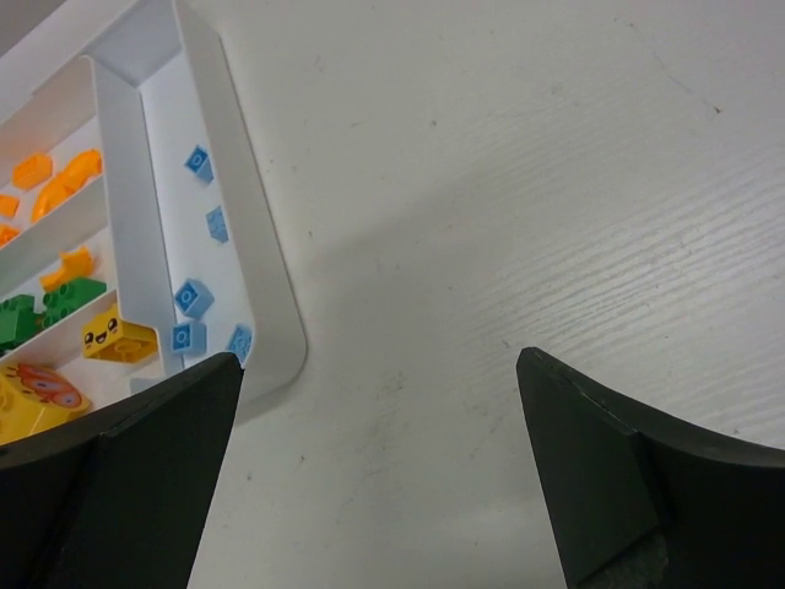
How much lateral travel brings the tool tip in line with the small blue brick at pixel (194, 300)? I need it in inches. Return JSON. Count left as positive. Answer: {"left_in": 4.2}
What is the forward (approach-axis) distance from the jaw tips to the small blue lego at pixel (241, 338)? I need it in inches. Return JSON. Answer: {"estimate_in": 2.7}
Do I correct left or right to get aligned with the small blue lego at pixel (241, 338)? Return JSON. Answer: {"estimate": "left"}
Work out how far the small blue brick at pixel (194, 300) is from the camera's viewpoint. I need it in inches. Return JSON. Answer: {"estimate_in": 10.7}
